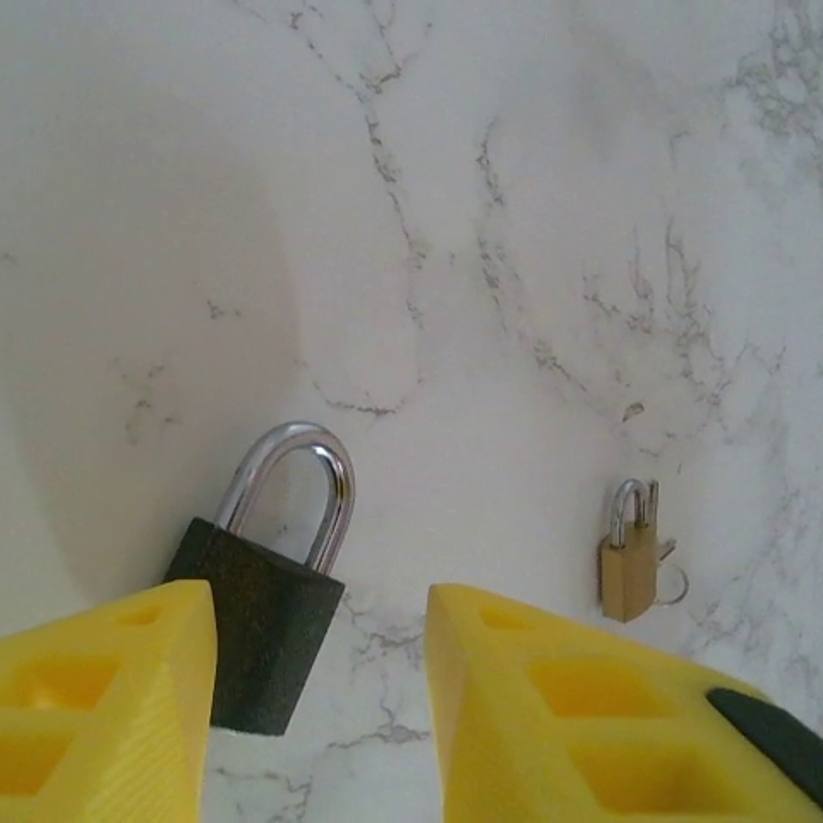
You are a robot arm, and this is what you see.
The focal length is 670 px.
- If the gripper traveled in a straight line from the camera to each object, which trip would be shorter, the black padlock at (263, 624) or the small brass padlock at (630, 575)?
[A] the black padlock [B] the small brass padlock
- A
- If I slice the image with a vertical cut through the gripper, which piece, left or right, would contain the small brass padlock at (630, 575)?
[A] right [B] left
- A
- In a left-right flipped copy of this picture, which side would the small brass padlock at (630, 575) be on relative to the black padlock at (263, 624), right or left?
[A] left [B] right
- A
